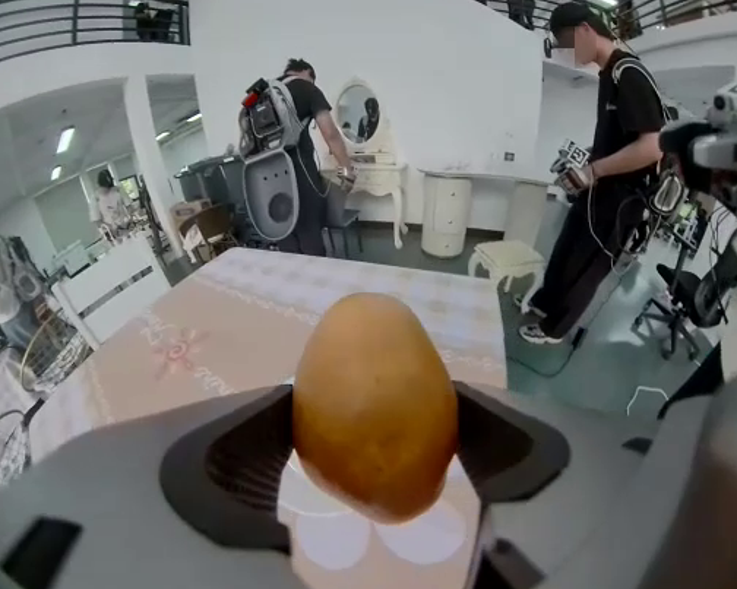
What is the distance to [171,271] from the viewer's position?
230.8 centimetres

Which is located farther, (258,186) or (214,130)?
(214,130)

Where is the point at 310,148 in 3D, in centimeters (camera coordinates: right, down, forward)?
(-33.6, -83.3, 109.2)

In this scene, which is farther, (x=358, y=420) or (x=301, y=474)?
(x=301, y=474)

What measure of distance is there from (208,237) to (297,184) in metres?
1.100

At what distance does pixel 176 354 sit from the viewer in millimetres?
292

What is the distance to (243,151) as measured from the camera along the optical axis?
976 mm

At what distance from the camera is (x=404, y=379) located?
6.5cm

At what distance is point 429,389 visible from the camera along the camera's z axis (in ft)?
0.219

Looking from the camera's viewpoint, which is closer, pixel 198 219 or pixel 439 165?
pixel 198 219

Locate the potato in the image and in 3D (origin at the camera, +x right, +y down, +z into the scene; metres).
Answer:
[375, 405], at (0.002, 0.032, 0.060)

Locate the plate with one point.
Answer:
[307,497]

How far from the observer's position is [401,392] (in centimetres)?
6.3

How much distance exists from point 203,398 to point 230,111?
3325mm

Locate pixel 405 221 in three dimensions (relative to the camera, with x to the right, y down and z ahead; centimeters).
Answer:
(42.0, -82.5, 237.9)

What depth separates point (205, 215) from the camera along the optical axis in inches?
59.83

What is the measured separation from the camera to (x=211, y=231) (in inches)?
63.88

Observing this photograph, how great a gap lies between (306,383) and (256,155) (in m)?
1.296

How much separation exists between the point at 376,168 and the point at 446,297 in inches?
70.80
